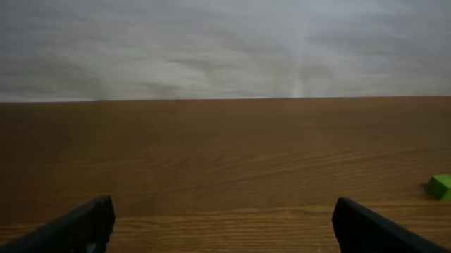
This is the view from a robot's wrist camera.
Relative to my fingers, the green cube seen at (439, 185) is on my right.
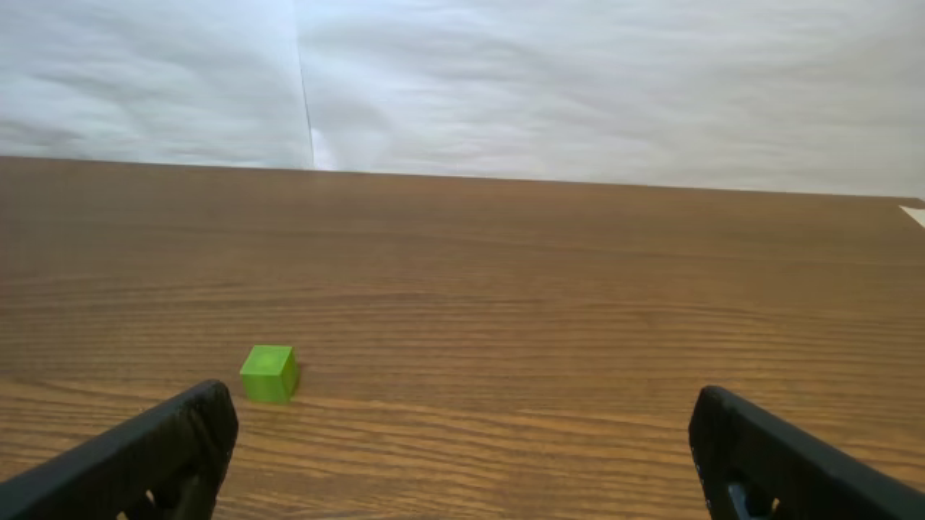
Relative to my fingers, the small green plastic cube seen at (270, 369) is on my left.
